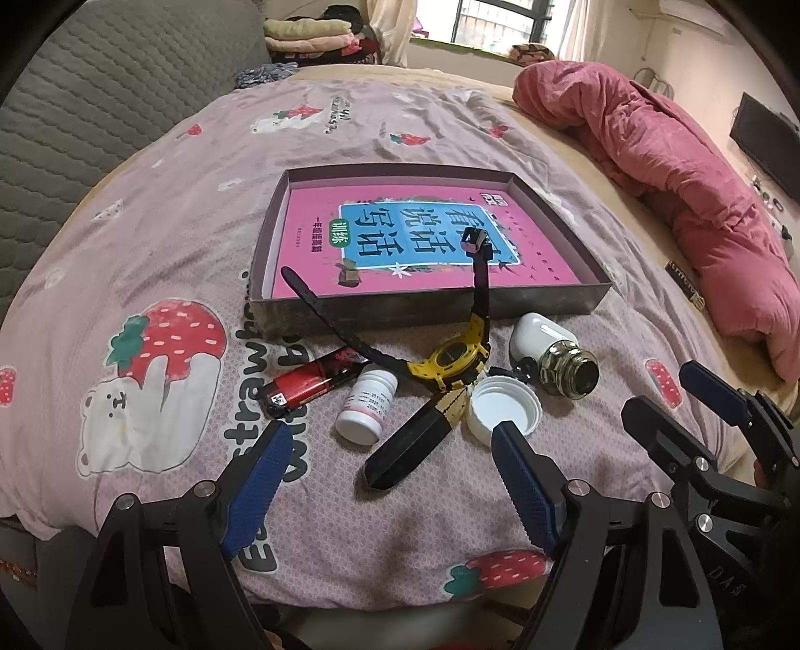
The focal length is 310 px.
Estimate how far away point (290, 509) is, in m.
0.152
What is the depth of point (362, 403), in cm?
17.4
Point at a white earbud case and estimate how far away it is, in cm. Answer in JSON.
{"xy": [540, 335], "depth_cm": 22.0}
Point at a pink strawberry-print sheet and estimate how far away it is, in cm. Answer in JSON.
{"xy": [165, 260], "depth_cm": 23.8}
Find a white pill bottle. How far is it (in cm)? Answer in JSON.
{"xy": [365, 410], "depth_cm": 17.2}
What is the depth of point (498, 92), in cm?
101.0
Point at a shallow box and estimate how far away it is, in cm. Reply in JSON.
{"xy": [430, 304], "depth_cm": 21.2}
